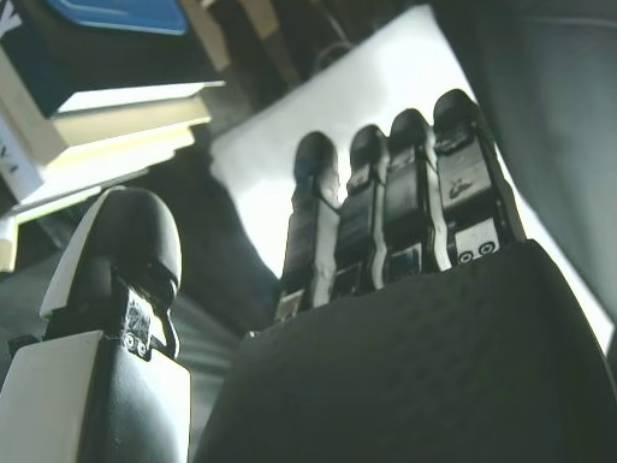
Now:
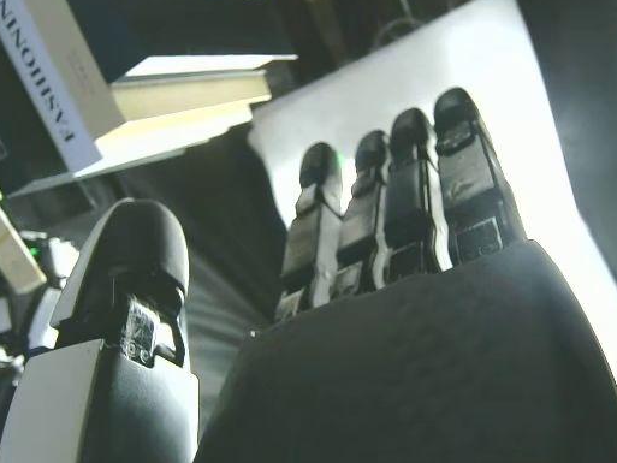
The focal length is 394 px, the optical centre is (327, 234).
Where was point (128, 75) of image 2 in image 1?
[62, 109]
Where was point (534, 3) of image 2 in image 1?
[451, 17]
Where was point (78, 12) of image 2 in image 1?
[14, 60]
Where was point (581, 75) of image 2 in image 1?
[501, 76]
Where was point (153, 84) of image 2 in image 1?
[90, 114]
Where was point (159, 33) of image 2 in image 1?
[86, 70]
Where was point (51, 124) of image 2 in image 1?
out of view
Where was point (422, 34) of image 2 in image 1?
[355, 55]
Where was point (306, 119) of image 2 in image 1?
[261, 145]
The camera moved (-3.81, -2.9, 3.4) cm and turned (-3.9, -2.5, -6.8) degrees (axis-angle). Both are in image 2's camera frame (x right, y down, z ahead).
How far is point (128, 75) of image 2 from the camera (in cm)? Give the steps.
Match in image 1: (62, 109)
Lens distortion: small
Without the rotation = (62, 109) rotated by (3.9, 2.5, 6.8) degrees = (98, 53)
Disparity in x = 98 - 128 = -30 px
Pixels from centre = 98 - 327 = -229 px
Depth = (focal length * move right - pixels from centre * move ahead) / disparity = (394 * (-3.81) - (-229) * 3.4) / (-30) = (-1501.14 - (-778.6)) / (-30) = -722.54 / (-30) = 24.1 cm
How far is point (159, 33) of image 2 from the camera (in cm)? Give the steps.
Match in image 1: (86, 70)
Lens distortion: small
Without the rotation = (86, 70) rotated by (3.9, 2.5, 6.8) degrees = (124, 15)
Disparity in x = 124 - 159 = -35 px
Pixels from centre = 124 - 327 = -203 px
Depth = (focal length * move right - pixels from centre * move ahead) / disparity = (394 * (-3.81) - (-203) * 3.4) / (-35) = (-1501.14 - (-690.2)) / (-35) = -810.94 / (-35) = 23.2 cm
